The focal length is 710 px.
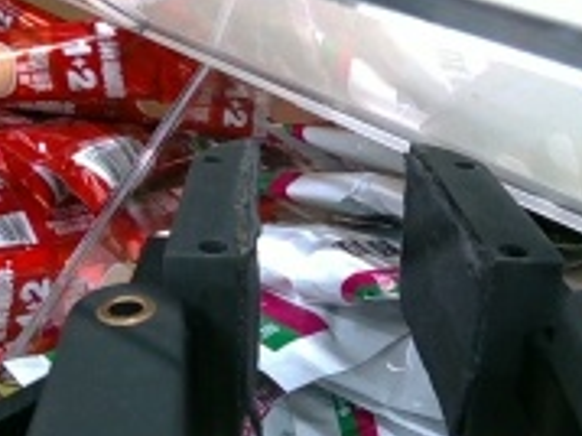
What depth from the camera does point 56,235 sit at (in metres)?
0.17

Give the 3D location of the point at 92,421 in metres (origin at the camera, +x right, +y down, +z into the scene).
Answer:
(-0.016, 0.016, 0.057)

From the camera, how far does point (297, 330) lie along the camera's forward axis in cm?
13.9

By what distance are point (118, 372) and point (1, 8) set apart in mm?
198

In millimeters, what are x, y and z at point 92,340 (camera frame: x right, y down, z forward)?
(-19, 12, 67)

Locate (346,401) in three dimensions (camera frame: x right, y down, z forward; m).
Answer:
(0.011, 0.038, 0.148)

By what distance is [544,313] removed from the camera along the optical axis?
0.07 metres

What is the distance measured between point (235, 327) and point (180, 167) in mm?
119

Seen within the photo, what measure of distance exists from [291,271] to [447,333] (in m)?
0.06

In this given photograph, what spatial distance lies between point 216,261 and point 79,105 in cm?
13.1

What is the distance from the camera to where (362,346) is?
0.14m

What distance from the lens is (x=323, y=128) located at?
0.18 m

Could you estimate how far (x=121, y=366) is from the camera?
0.06 metres

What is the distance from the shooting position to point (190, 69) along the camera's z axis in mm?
199

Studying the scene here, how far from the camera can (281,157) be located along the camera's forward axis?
0.19 metres

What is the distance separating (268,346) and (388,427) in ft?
0.10

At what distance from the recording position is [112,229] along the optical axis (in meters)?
0.17
